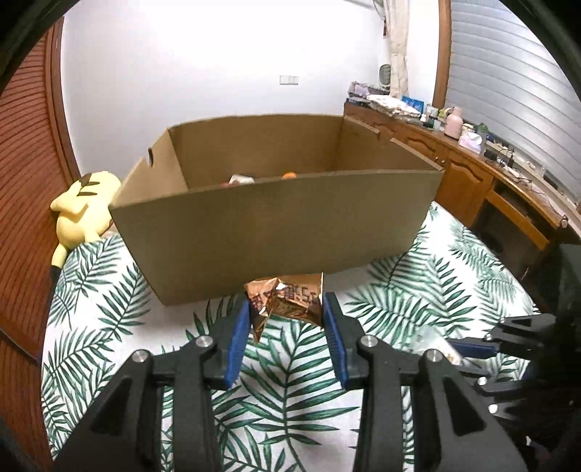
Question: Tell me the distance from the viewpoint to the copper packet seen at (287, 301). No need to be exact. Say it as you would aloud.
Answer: twelve centimetres

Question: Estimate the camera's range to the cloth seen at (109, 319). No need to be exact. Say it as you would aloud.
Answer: seventeen centimetres

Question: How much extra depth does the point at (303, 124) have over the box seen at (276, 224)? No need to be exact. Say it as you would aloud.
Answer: eighteen centimetres

